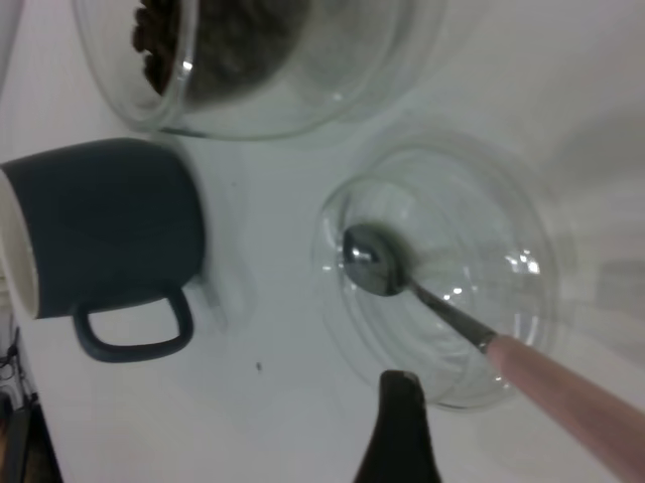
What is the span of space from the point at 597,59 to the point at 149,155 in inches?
9.46

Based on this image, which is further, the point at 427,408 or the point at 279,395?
the point at 279,395

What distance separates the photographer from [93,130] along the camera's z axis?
44.9cm

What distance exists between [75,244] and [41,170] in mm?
41

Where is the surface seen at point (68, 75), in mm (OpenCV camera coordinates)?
(-189, -130, 470)

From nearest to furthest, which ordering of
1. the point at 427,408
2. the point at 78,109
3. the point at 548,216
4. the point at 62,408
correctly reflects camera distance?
1. the point at 548,216
2. the point at 427,408
3. the point at 78,109
4. the point at 62,408

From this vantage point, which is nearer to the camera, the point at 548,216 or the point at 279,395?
the point at 548,216

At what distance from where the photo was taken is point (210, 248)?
13.41 inches

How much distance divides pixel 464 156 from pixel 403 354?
0.268ft

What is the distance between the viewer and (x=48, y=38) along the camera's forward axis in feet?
1.598

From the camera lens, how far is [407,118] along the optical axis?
20.3cm

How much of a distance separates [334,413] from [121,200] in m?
0.147

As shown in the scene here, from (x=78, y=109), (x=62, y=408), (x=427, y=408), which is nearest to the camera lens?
(x=427, y=408)

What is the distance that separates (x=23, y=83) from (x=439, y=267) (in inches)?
20.02

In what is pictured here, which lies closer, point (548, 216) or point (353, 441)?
point (548, 216)

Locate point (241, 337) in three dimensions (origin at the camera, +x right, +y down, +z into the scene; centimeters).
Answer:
(-4.1, 5.0, 33.5)

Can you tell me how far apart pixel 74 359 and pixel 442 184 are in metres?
0.567

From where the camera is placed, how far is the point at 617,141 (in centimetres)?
15.1

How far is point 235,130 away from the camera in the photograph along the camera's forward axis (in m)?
0.292

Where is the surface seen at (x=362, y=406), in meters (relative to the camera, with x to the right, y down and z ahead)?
(0.019, 0.067, 0.259)

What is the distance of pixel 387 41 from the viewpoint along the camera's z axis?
0.664 ft

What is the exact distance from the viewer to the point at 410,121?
203mm

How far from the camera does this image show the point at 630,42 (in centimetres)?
14.3
